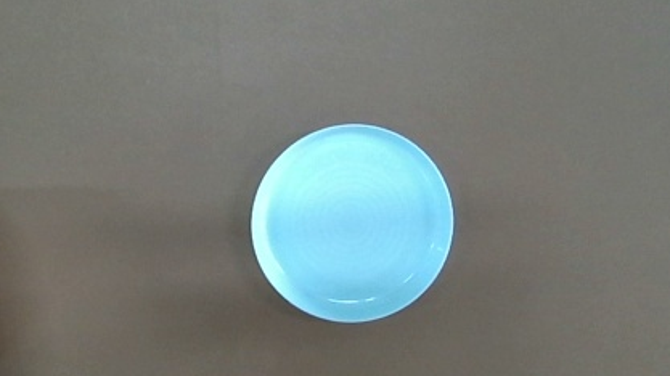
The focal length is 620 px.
Range to the plate? In centimeters, please.
Answer: I'd estimate 57.7 centimetres.
Could you tell me the width of the plate? In centimeters, please.
Answer: 18.4 centimetres
